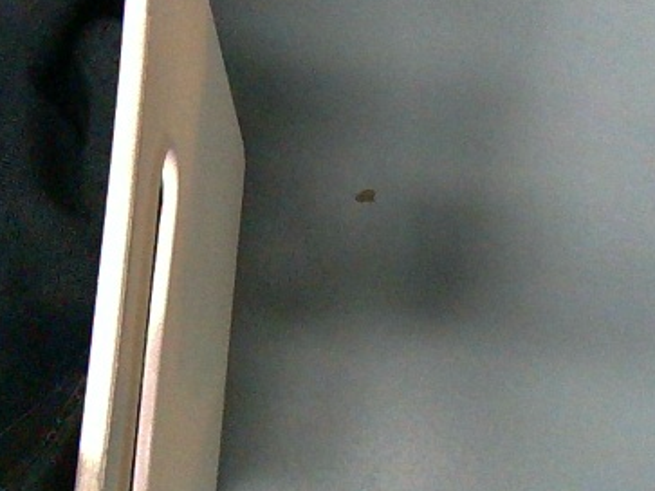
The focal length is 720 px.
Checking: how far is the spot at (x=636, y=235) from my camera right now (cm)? In camera coordinates, the spot at (x=636, y=235) has a depth of 32.7 cm.
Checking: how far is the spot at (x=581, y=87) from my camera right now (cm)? In camera coordinates, the spot at (x=581, y=87) has a depth of 33.3 cm.
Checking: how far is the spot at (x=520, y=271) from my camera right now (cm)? In camera coordinates, the spot at (x=520, y=271) has a depth of 32.5 cm.
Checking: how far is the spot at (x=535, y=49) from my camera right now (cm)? In camera coordinates, the spot at (x=535, y=49) has a depth of 33.4 cm.
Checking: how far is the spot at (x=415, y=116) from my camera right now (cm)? In camera coordinates, the spot at (x=415, y=116) has a depth of 33.1 cm.
